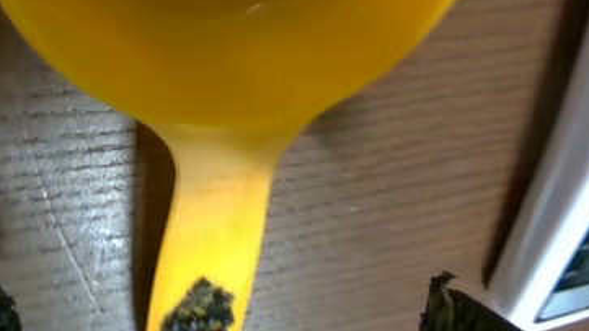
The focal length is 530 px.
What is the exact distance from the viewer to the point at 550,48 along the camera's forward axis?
132mm

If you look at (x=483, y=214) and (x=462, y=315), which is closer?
(x=462, y=315)

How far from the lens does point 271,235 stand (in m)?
0.126

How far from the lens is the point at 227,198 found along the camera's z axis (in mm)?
89

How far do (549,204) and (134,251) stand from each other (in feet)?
0.329

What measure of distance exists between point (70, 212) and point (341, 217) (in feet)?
0.208

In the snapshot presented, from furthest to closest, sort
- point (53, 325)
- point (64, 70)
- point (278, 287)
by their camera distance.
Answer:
point (278, 287) → point (53, 325) → point (64, 70)

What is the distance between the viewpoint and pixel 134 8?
77mm

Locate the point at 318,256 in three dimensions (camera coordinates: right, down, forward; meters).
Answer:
(0.005, 0.023, 0.136)

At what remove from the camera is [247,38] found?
0.084m

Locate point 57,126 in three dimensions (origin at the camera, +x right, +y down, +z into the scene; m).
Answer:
(-0.043, -0.007, 0.091)

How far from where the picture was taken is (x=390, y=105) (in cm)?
12.1

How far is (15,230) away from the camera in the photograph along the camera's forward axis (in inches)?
3.87

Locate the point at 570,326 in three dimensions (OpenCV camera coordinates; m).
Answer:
(0.097, 0.057, 0.206)

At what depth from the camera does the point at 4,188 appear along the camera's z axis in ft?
0.305

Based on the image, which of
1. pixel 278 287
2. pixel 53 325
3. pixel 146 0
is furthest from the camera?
pixel 278 287

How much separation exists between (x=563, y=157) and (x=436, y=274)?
4.8 cm

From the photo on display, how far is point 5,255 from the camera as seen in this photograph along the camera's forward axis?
0.327 feet

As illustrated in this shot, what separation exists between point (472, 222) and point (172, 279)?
8.9 cm

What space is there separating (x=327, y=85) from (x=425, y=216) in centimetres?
7.5

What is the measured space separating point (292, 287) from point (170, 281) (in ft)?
0.146

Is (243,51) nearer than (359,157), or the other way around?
(243,51)

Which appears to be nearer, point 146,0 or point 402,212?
point 146,0
